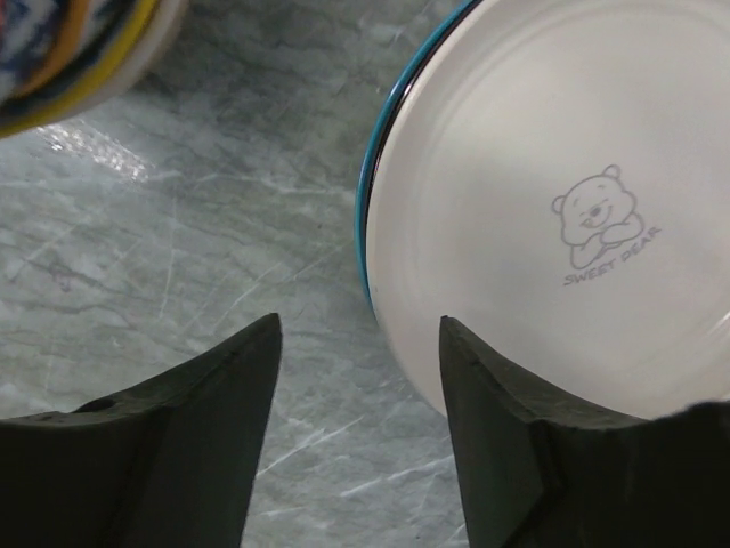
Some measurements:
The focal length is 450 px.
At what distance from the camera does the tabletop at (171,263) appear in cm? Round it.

Maybe 20 cm.

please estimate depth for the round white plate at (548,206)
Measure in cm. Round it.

Roughly 18 cm.

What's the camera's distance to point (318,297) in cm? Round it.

I'd say 21 cm.

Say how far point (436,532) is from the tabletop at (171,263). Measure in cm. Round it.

That's roughly 23 cm.

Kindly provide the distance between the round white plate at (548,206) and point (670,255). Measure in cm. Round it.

The distance is about 6 cm.

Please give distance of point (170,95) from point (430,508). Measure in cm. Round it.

26 cm

